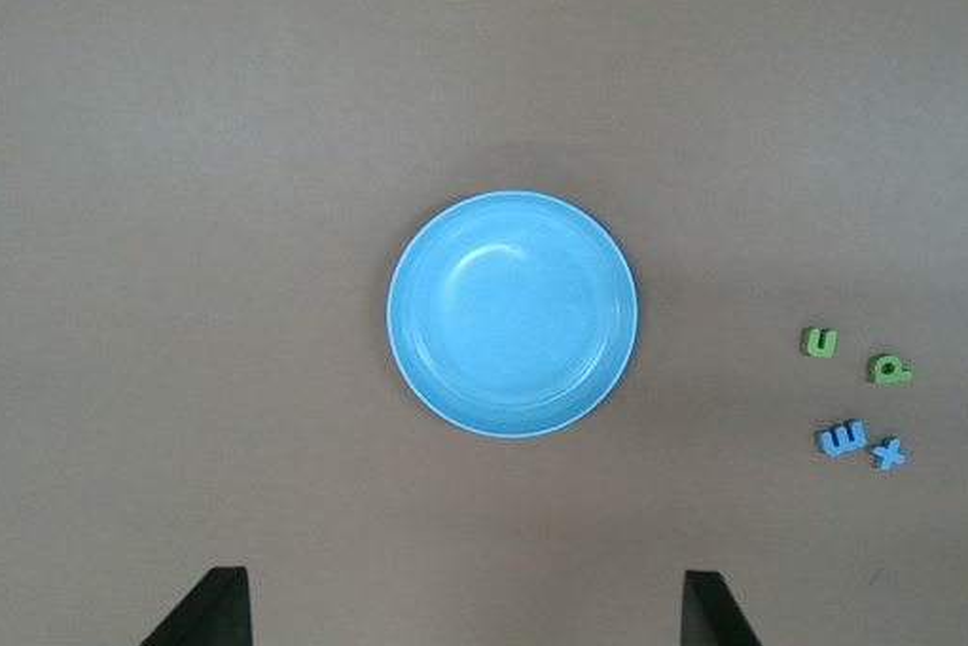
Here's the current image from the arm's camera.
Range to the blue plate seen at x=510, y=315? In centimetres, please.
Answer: Around 60.8 cm.
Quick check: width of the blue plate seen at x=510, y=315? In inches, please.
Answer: It measures about 7.9 in.
